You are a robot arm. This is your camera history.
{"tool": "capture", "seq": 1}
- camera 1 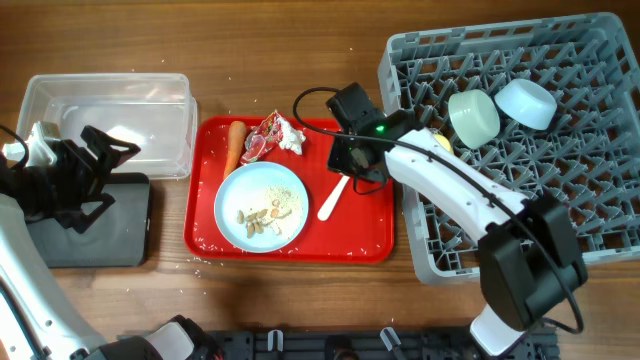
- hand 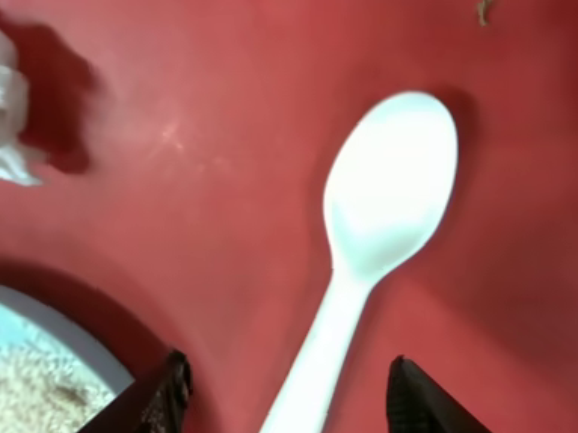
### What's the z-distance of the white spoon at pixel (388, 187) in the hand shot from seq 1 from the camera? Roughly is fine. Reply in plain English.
Around 5 inches.

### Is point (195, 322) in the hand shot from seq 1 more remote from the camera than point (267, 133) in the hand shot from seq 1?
Yes.

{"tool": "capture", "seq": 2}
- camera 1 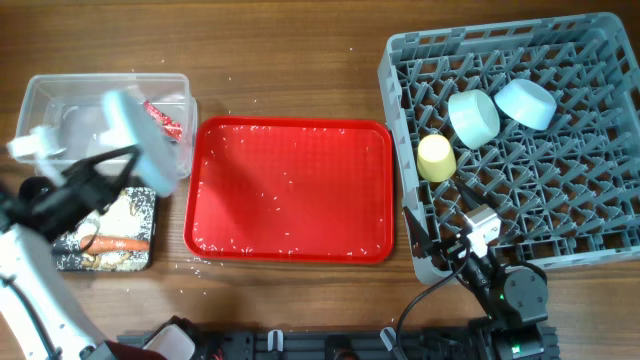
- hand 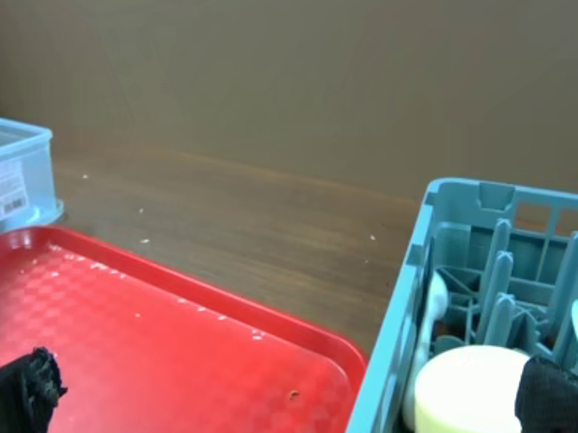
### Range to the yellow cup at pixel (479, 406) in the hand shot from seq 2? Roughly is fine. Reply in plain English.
It's about 8 inches away.

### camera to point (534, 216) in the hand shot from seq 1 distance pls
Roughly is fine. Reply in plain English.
I'd say 5 inches.

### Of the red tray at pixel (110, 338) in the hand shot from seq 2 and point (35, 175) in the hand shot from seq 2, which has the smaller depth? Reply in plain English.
The red tray at pixel (110, 338) in the hand shot from seq 2, I think.

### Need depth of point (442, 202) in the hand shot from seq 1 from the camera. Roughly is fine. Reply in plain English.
5 inches.

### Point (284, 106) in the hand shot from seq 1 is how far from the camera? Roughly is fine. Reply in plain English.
Somewhere near 6 inches.

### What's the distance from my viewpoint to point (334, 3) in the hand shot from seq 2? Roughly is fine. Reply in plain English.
Close to 23 inches.

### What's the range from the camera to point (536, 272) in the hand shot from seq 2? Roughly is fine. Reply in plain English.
Maybe 16 inches.

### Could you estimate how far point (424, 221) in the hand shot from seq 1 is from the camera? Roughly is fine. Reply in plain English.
The depth is 5 inches.

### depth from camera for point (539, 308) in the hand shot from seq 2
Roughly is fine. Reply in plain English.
The depth is 15 inches.

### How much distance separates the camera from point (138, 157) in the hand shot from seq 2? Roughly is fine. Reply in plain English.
Depth: 30 inches.

